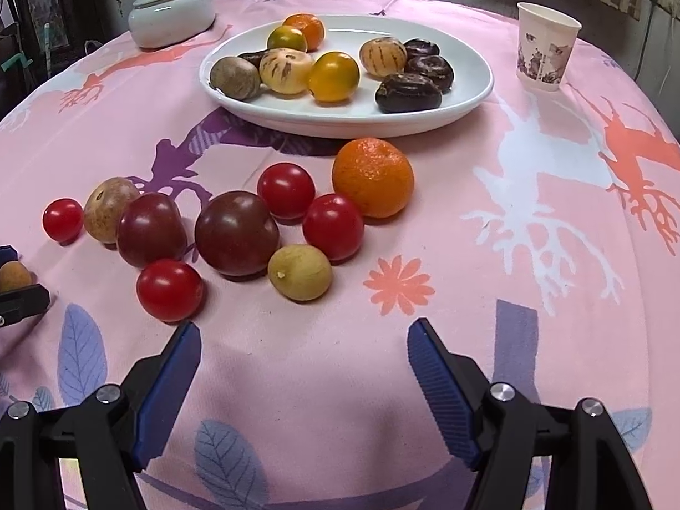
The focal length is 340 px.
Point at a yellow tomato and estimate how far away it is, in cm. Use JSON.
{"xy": [334, 76], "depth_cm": 22.7}
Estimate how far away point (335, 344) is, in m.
0.140
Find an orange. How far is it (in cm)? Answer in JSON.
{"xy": [373, 177], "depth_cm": 16.4}
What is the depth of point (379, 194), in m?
0.164
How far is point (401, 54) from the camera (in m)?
0.250
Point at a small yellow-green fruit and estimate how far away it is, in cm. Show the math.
Position in the image: (300, 272)
Endpoints: (278, 249), (323, 295)
Span in the image = √((323 - 278)² + (295 - 249)²) = 64 px
Actual span ≈ 2.8 cm
Depth = focal length · actual span / span in the image = 340 · 2.8 / 64 = 14.9 cm
